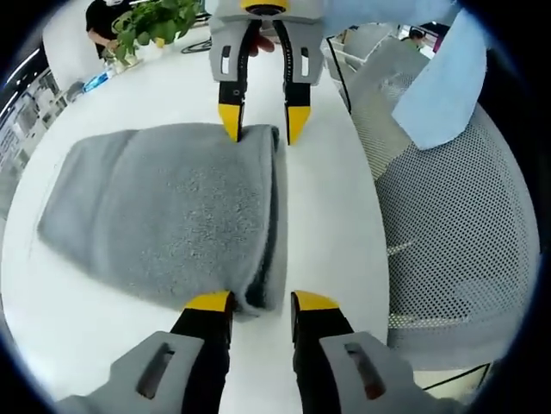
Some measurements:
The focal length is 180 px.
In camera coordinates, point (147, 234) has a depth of 12cm.
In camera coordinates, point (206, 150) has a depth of 16cm.
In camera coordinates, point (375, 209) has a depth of 16cm.
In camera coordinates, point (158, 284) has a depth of 11cm.
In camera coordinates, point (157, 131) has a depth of 17cm.
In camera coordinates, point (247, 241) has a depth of 13cm.
